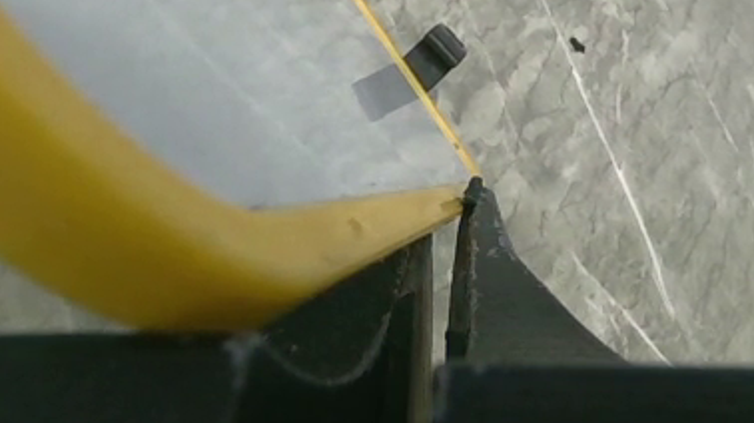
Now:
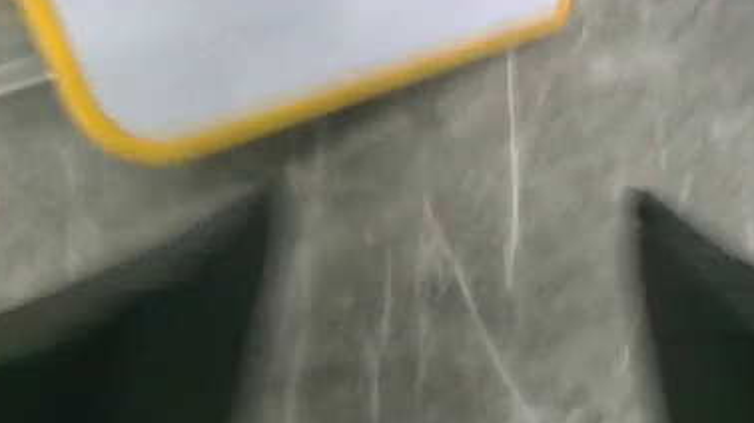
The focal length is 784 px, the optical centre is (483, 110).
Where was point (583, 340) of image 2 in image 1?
[744, 336]
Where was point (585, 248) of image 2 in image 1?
[710, 246]
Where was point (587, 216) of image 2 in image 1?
[698, 214]
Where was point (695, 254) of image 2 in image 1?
on the gripper
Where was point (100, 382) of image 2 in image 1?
on the gripper
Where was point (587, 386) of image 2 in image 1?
out of view
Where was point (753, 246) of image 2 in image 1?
out of view
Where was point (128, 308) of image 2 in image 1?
on the gripper
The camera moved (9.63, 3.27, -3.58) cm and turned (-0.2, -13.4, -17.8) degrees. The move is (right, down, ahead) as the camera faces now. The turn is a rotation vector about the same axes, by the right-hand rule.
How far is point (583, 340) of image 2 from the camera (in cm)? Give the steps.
Same point in image 1: (744, 336)
Lens distortion: small
Corrected for the turn = (744, 336) rotated by (0.2, 13.4, 17.8) degrees = (871, 462)
Shift in x = 871 - 583 = 288 px
Pixels from centre = 871 - 483 = 388 px
Depth = (focal length * move right - pixels from centre * move ahead) / shift = (784 * 9.63 - 388 * (-3.58)) / 288 = (7549.92 - (-1389.04)) / 288 = 8938.96 / 288 = 31.0 cm
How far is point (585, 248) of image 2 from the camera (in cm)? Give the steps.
Same point in image 1: (710, 246)
Lens distortion: small
Corrected for the turn = (710, 246) rotated by (0.2, 13.4, 17.8) degrees = (864, 355)
Shift in x = 864 - 585 = 279 px
Pixels from centre = 864 - 483 = 381 px
Depth = (focal length * move right - pixels from centre * move ahead) / shift = (784 * 9.63 - 381 * (-3.58)) / 279 = (7549.92 - (-1363.98)) / 279 = 8913.9 / 279 = 31.9 cm
